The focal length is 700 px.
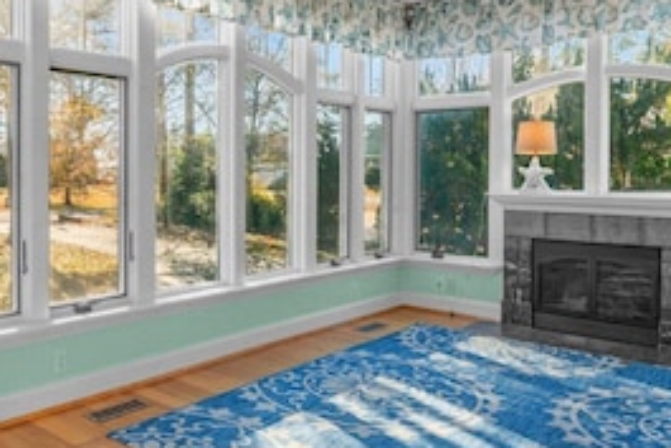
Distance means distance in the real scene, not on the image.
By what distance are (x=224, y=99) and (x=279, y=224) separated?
1034 mm

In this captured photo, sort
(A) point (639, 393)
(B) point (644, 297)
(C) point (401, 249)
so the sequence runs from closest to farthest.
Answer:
(A) point (639, 393) < (B) point (644, 297) < (C) point (401, 249)

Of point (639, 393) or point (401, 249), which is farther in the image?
point (401, 249)

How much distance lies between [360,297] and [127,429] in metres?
2.80

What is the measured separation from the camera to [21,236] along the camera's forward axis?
3170mm

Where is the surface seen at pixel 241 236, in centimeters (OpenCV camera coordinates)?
(-62, 7, 449)

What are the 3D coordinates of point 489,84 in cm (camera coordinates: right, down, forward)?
(114, -111, 580)

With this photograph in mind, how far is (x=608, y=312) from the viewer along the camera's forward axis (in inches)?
210

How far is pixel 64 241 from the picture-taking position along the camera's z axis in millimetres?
3421

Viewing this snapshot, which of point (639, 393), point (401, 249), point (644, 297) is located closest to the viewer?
point (639, 393)

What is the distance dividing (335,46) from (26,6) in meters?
2.67

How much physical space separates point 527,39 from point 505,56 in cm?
32

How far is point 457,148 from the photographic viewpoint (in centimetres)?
599

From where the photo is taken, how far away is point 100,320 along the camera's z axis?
354 cm

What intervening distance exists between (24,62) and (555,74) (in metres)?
3.90

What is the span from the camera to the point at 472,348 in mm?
4939

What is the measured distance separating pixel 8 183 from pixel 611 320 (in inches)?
161

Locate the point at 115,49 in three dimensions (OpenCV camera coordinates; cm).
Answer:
(-119, -95, 359)

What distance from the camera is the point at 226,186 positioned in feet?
14.5

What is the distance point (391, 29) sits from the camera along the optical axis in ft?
18.7

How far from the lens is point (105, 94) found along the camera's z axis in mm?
3570
